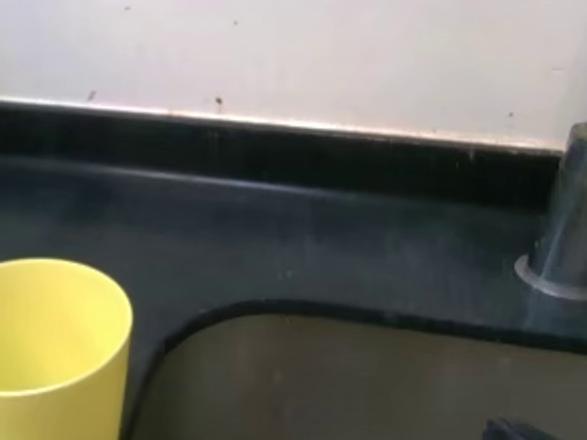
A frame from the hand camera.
Relative to the camera, point (147, 234) sits at a depth of 42.9 cm.
From where the picture was taken, point (290, 238) is about 44.2 cm away.
Measured point to point, point (535, 201) and point (413, 185) are 8.2 cm apart.
Relative to the camera, point (413, 185) sits at a depth of 49.7 cm.
The camera depth at point (535, 201) is 49.7 cm.
The image puts point (437, 35) at a depth of 46.8 cm.
The camera sees point (471, 338) at a depth of 37.5 cm.
The distance between the lens and point (354, 238) is 44.9 cm.
